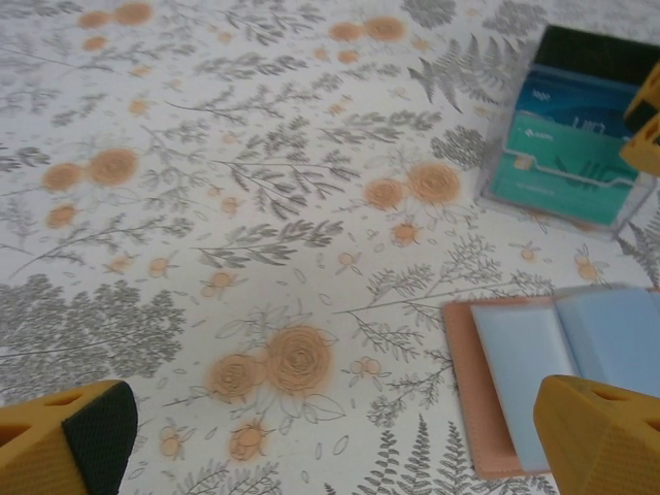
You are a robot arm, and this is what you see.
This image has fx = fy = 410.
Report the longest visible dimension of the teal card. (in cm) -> 9.1 cm or so.
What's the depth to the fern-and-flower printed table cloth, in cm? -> Roughly 30.6 cm from the viewpoint.
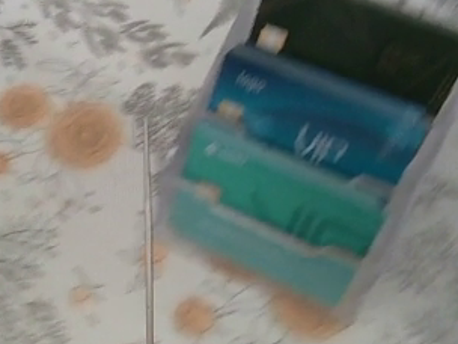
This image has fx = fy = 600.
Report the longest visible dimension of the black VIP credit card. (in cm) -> 8.8 cm or so.
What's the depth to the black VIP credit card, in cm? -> Roughly 25.2 cm from the viewpoint.
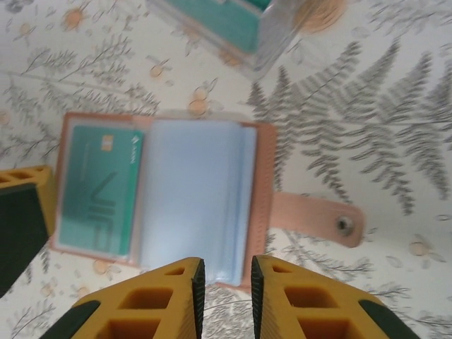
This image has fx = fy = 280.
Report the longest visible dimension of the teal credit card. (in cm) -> 8.8 cm or so.
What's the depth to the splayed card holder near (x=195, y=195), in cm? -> Roughly 18.5 cm from the viewpoint.
